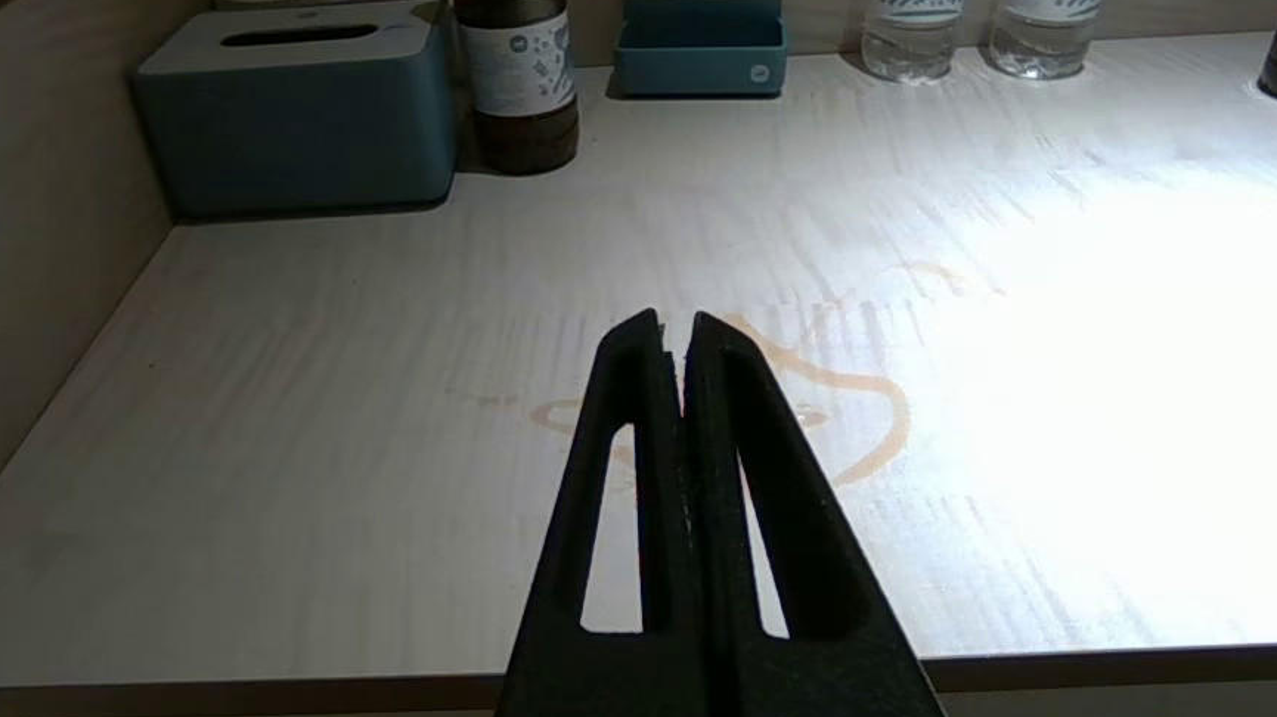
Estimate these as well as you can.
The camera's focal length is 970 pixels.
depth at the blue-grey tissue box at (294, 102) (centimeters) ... 52
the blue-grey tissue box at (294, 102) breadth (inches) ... 7
